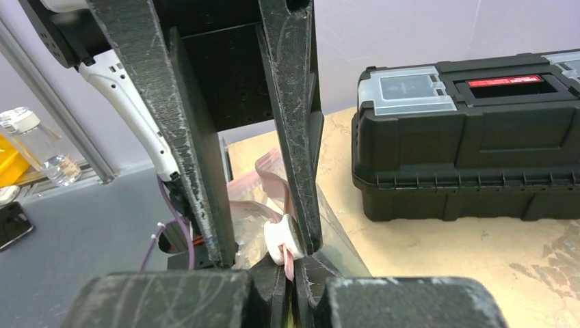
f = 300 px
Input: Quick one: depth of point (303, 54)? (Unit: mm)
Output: 97 mm
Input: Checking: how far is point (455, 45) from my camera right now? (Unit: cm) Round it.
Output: 82 cm
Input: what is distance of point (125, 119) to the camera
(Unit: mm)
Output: 426 mm
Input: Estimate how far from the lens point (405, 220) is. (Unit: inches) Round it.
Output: 20 in
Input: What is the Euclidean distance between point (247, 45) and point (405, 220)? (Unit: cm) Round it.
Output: 46 cm
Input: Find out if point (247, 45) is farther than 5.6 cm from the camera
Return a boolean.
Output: true
